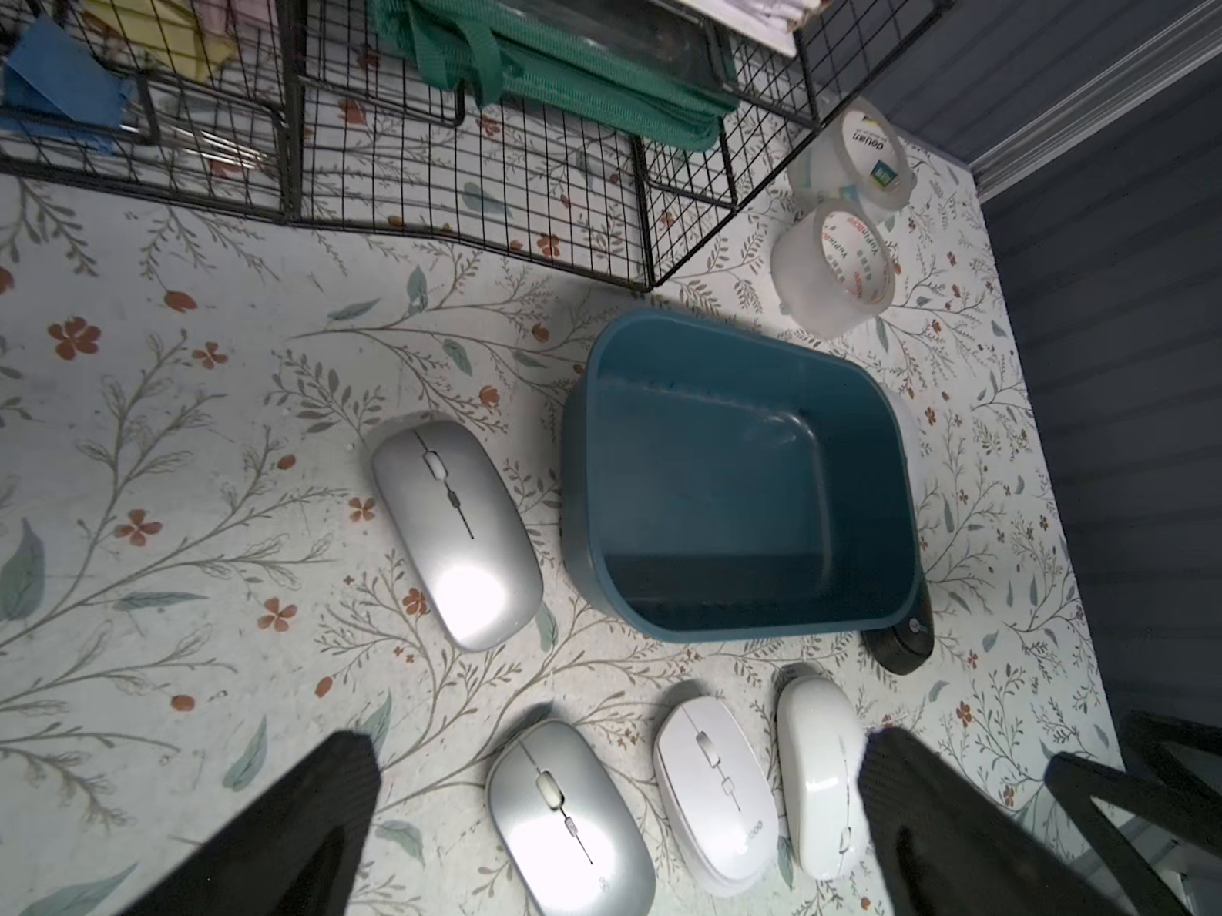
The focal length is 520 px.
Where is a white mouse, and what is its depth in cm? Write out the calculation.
Position in the image: (713, 781)
Endpoints: (667, 812), (766, 779)
Span in the image = √((766 - 667)² + (812 - 779)²) = 104 px
Actual span ≈ 6.0 cm
Distance from the camera = focal length · actual span / span in the image = 520 · 6.0 / 104 = 30.0 cm
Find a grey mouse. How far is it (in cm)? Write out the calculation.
Position in the image: (558, 810)
Endpoints: (514, 862), (626, 804)
Span in the image = √((626 - 514)² + (862 - 804)²) = 126 px
Actual span ≈ 5.7 cm
Distance from the camera = focal length · actual span / span in the image = 520 · 5.7 / 126 = 23.5 cm
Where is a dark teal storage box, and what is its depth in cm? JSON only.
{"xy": [738, 518], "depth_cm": 35.6}
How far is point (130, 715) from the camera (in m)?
0.199
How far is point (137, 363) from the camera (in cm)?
22.3
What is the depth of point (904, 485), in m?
0.353
